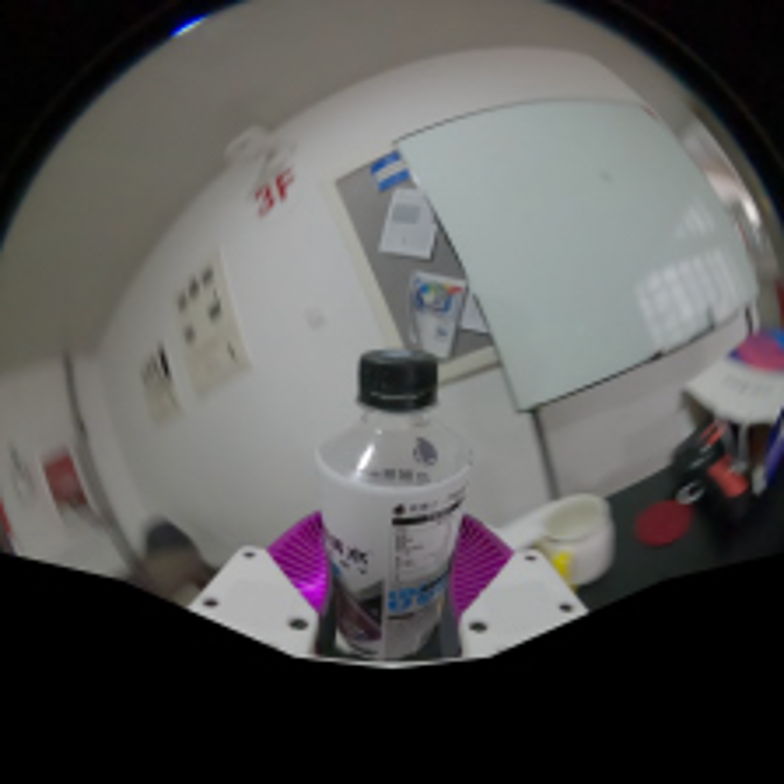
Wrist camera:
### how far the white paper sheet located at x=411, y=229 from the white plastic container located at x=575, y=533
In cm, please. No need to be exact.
~113 cm

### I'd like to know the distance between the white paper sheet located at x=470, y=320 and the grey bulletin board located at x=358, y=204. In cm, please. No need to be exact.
~68 cm

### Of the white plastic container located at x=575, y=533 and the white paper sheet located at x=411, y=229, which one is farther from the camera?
The white paper sheet

